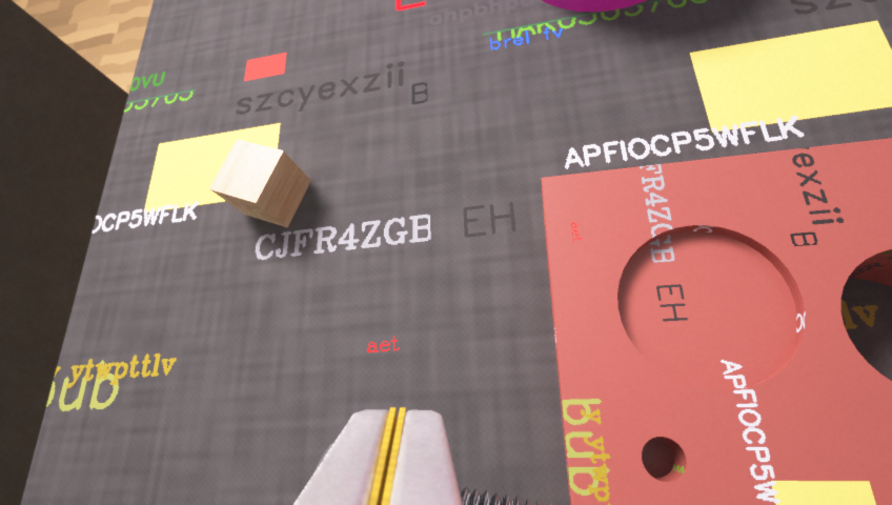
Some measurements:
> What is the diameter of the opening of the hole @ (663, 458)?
approx. 1.2 cm
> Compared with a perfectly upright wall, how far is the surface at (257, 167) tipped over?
approx. 90 deg
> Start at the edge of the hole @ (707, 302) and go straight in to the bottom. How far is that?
approx. 0.5 cm
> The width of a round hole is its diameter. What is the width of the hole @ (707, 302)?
approx. 5.1 cm
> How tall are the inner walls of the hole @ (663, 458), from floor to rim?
approx. 1.5 cm
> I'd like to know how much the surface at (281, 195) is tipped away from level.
approx. 90 deg
